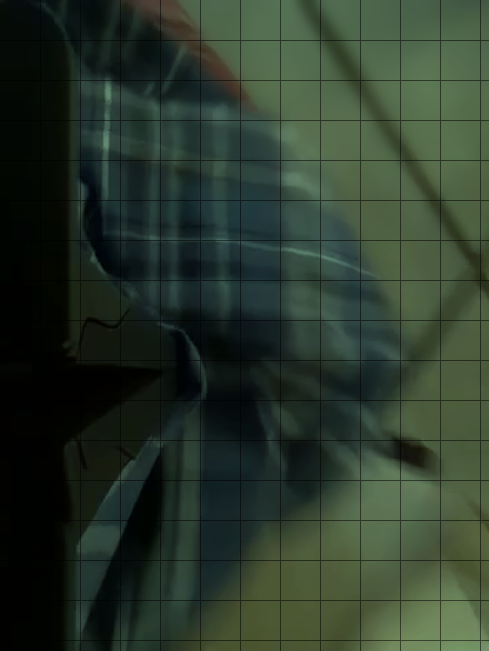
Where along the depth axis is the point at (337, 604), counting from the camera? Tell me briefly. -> Looks like 21.7 centimeters.
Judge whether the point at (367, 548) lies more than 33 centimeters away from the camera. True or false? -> false
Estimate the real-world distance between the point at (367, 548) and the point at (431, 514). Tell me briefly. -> About 3.9 centimeters.
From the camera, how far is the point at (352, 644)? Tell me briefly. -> That's 20.7 centimeters.
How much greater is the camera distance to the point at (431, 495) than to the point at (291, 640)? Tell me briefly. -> The point at (431, 495) is 3.2 centimeters farther back.
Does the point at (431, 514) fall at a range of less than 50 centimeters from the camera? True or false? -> true
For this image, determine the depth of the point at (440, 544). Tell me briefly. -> Maybe 24.7 centimeters.
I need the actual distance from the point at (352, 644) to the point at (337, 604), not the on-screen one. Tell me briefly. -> Looks like 1.8 centimeters.
